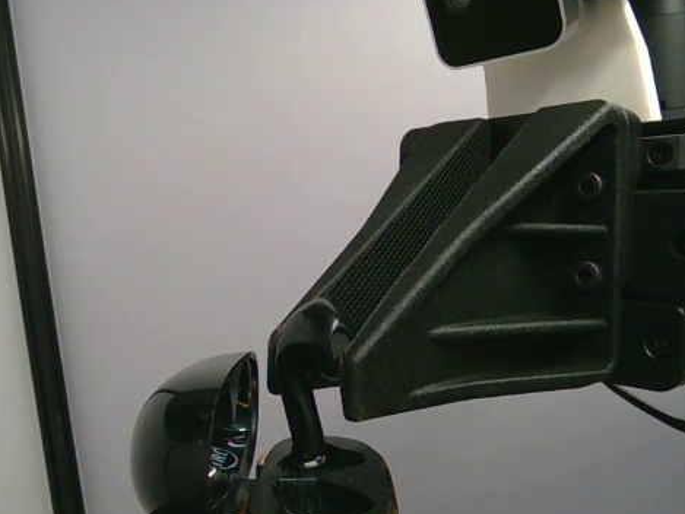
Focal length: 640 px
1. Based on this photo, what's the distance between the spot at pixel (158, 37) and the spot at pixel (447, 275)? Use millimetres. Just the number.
731
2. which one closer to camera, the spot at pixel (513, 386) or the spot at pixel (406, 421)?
spot at pixel (513, 386)
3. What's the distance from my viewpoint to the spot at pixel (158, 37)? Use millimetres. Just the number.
762
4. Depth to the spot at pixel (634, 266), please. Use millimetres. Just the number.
155
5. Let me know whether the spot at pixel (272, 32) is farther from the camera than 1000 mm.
no
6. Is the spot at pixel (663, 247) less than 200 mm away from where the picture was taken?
yes
